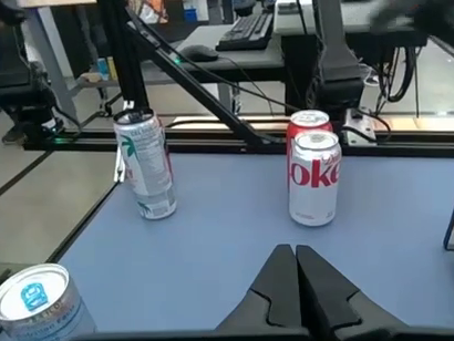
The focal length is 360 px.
the red can at pixel (310,120) sideways correction	right by 6.0 centimetres
the silver can at pixel (137,123) left/right from fingers	left by 16.5 centimetres
the red can at pixel (310,120) ahead of fingertips along the gripper's pointing direction	41.0 centimetres
